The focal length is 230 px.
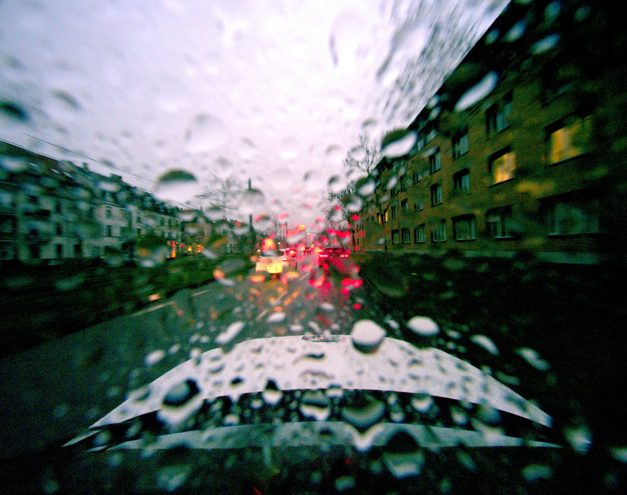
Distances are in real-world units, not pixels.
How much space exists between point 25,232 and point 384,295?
157 ft

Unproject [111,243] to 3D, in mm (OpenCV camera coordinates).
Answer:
(-39556, -458, 45056)

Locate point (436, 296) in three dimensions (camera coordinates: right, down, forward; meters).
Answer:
(2.92, 1.24, 5.80)

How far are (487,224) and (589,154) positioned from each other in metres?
13.3

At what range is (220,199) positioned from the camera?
17680mm

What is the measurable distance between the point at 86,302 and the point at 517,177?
20.3 metres

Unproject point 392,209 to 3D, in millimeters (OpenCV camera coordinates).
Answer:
(10936, -5382, 34549)

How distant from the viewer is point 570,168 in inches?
429

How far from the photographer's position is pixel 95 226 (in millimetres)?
41737

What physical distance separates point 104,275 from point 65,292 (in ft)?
28.3

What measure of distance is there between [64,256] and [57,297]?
138ft

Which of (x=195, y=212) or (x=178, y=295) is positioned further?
(x=195, y=212)

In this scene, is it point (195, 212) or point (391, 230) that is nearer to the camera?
point (195, 212)

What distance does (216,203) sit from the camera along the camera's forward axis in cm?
1766

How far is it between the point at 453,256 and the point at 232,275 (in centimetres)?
1732

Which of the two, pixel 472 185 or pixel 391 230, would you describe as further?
pixel 391 230

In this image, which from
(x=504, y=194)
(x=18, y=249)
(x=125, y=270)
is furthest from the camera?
(x=18, y=249)

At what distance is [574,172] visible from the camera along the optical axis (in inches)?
423

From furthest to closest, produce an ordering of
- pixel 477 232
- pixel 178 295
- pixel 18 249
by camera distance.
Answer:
pixel 18 249 > pixel 477 232 > pixel 178 295

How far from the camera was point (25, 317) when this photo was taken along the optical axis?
4772 mm

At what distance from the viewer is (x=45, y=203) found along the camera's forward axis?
33828 mm

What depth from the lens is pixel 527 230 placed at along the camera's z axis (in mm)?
13143

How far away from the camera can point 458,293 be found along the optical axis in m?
6.21
